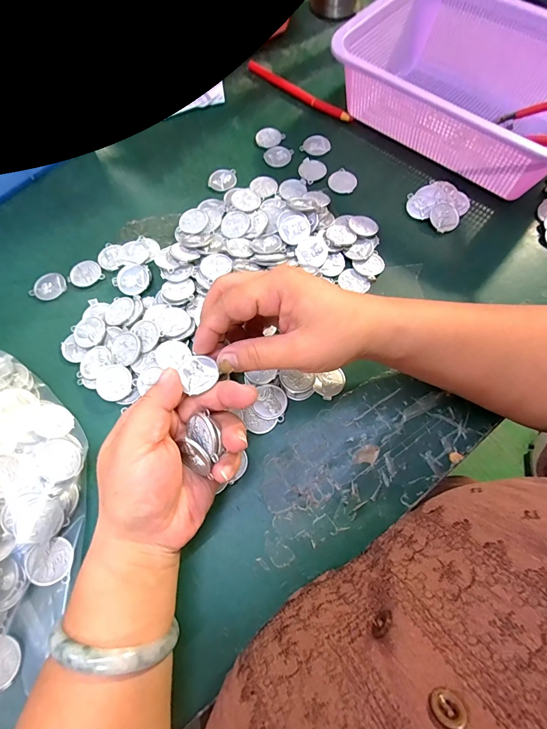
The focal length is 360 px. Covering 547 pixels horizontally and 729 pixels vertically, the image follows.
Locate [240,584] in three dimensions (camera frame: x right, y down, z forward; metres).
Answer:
(-0.023, 0.151, 0.244)

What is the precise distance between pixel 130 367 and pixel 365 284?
0.727 feet

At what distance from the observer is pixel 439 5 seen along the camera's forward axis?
395 mm

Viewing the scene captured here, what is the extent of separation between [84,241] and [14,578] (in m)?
0.295

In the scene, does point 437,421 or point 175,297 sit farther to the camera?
point 175,297

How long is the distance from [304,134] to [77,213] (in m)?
0.265

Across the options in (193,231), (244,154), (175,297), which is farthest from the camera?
(244,154)

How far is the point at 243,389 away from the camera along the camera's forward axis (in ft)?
0.699

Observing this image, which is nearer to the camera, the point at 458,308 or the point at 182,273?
the point at 458,308

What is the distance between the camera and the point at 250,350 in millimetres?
221

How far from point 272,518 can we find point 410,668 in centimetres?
12.8

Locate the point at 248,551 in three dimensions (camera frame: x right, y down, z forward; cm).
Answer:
(-1.8, 13.2, 25.2)

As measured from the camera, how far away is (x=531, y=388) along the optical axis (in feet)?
0.768

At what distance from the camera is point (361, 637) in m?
0.169

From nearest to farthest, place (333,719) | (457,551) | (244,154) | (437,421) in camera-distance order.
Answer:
(333,719), (457,551), (437,421), (244,154)

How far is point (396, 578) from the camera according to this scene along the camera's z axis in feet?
0.596

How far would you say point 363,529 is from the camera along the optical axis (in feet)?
0.841

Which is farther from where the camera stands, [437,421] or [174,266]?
[174,266]

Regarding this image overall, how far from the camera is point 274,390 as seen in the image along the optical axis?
0.957 feet

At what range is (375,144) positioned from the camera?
15.69 inches

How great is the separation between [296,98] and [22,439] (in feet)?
1.516

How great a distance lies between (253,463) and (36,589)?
0.549ft

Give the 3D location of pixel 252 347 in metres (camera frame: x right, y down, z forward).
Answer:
(-0.013, -0.010, 0.221)
